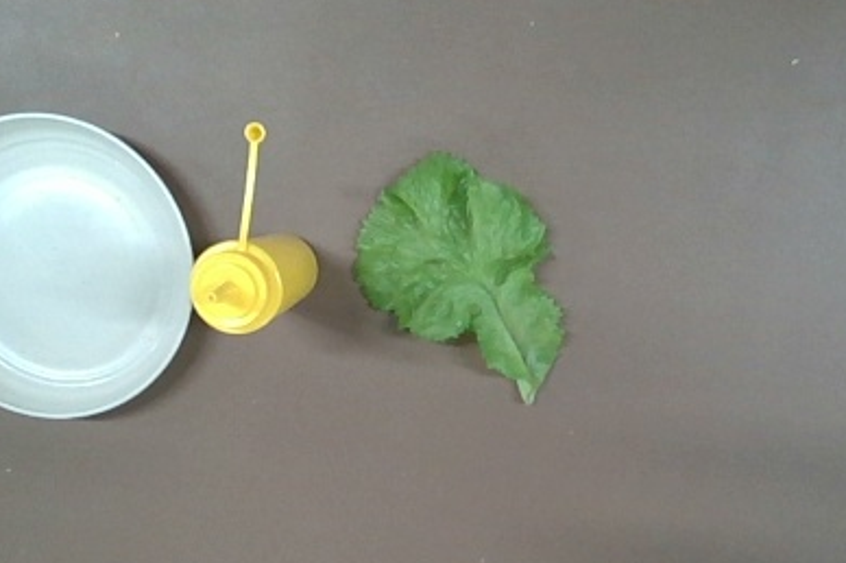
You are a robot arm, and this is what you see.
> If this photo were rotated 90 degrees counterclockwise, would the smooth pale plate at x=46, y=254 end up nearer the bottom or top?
Bottom.
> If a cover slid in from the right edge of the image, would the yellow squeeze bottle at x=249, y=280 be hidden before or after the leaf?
After.
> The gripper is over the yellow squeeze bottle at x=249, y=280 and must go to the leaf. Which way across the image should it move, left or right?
Right.
